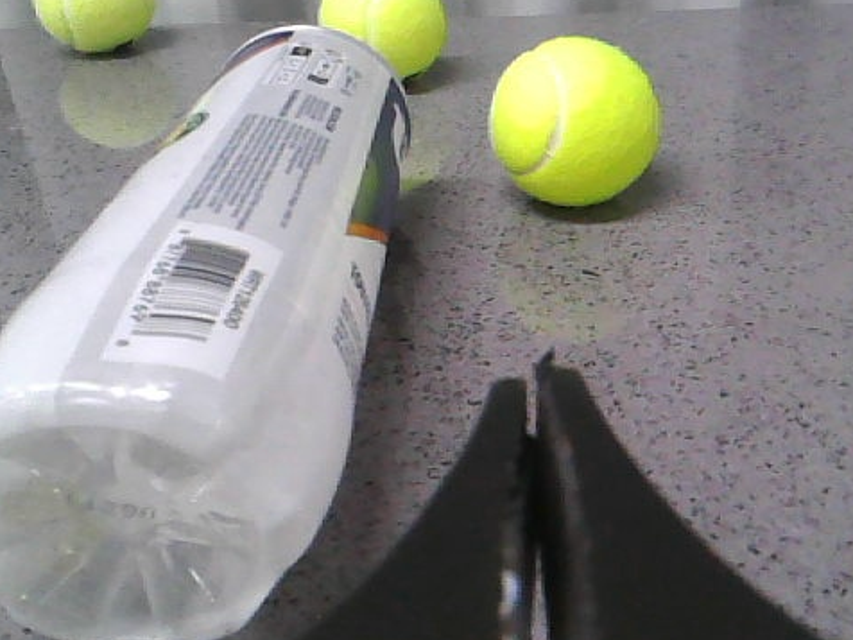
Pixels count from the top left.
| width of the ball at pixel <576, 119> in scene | 67 millimetres |
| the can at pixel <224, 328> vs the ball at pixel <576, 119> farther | the ball |
